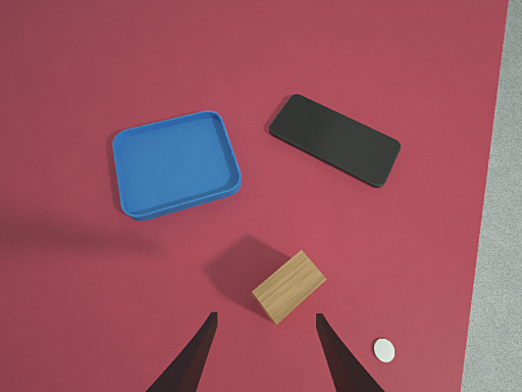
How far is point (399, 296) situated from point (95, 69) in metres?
0.47

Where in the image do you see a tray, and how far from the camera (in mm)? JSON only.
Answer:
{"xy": [174, 165], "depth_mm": 312}

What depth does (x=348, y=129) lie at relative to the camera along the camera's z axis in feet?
1.10

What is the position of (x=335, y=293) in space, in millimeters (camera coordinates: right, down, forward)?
(73, 97, 266)

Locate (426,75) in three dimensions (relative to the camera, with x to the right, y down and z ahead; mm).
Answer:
(239, -176, 389)

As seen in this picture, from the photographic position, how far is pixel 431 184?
31.8 cm

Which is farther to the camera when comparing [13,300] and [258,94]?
[258,94]

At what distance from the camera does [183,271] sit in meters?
0.27

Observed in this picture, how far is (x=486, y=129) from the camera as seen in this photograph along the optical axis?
35.4cm

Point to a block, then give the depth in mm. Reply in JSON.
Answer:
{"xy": [287, 287], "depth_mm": 223}

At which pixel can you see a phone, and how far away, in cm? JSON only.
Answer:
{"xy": [337, 140], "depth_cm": 32.8}

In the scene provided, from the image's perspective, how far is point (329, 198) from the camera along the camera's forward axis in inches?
12.05

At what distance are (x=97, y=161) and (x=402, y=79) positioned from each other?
1.385 ft

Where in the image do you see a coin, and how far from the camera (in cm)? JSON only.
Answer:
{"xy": [383, 350], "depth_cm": 24.5}

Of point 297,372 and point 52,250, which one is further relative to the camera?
point 52,250

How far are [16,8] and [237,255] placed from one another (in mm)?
517

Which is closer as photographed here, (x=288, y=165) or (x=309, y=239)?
(x=309, y=239)

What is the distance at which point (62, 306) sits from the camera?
0.828 ft

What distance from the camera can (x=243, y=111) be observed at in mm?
351

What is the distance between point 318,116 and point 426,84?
17.7cm

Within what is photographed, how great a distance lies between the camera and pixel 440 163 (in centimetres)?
33.0
